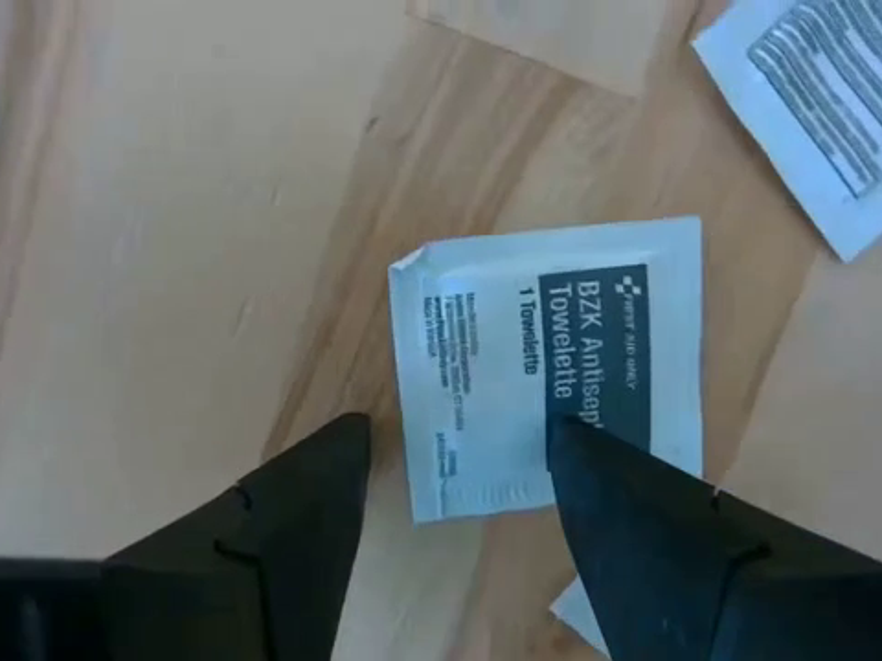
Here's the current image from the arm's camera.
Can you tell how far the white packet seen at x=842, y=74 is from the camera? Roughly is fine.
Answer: 0.10m
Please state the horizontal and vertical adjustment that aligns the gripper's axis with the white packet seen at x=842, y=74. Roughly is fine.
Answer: right: 0.07m, up: 0.06m
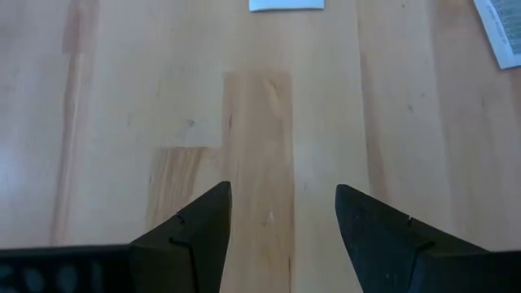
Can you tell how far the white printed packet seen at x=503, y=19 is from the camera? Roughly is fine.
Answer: 0.17m
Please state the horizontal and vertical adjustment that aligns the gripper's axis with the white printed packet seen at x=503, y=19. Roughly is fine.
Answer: right: 0.14m, up: 0.08m
